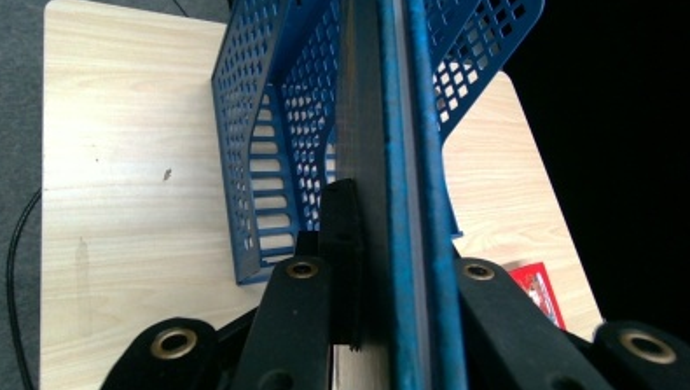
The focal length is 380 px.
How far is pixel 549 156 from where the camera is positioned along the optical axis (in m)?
1.269

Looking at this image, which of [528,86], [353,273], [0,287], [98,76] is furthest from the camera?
[528,86]

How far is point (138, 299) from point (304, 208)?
0.194 meters

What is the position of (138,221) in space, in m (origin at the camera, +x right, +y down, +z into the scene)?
(-0.210, 0.027, 0.381)

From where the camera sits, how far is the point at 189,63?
466 millimetres

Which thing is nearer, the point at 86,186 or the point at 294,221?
the point at 86,186

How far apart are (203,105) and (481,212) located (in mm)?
451

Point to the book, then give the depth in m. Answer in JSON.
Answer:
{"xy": [409, 160], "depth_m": 0.070}

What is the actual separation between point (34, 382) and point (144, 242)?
0.645 m

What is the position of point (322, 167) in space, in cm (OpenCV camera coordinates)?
(-2.4, -2.9, 40.1)

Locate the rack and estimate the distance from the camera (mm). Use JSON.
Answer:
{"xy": [264, 160], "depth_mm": 471}

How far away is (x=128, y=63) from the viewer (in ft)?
1.408

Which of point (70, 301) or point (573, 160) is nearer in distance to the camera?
point (70, 301)

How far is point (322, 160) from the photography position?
0.400 m

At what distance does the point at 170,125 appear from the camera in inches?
16.89

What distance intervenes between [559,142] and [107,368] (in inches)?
51.22

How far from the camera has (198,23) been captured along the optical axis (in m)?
0.491

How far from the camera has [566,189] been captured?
122.6cm

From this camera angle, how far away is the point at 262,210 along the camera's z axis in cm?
44.5
